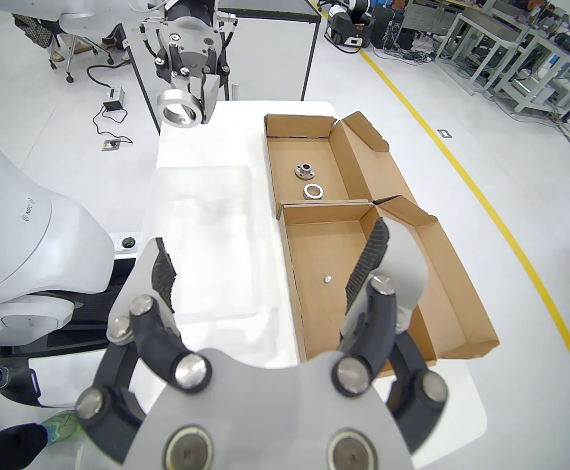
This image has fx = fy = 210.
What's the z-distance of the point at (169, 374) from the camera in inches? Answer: 2.3 inches or so.
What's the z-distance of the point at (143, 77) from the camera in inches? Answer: 35.3 inches or so.
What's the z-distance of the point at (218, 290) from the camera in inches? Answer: 16.4 inches or so.
